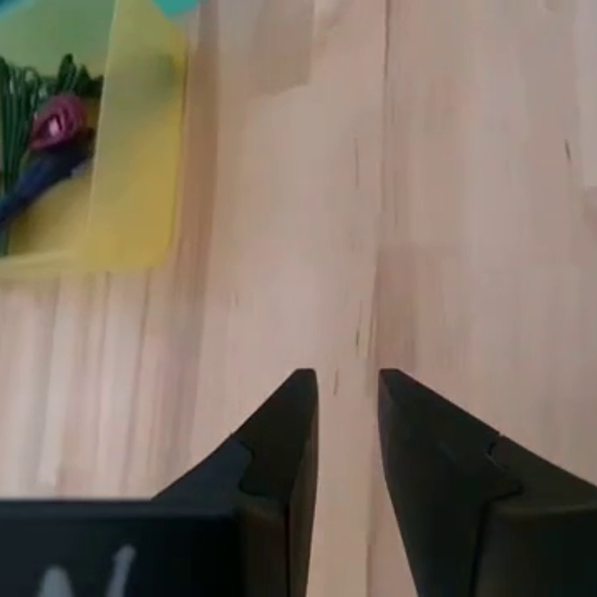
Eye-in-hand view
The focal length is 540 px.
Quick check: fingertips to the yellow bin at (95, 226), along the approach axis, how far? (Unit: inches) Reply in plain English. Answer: For the fingertips to be even with the yellow bin at (95, 226), the arm must advance 7.5 inches.
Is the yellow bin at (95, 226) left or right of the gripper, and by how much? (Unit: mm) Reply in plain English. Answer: Relative to the jaws, the side-to-side position of the yellow bin at (95, 226) is 122 millimeters to the left.
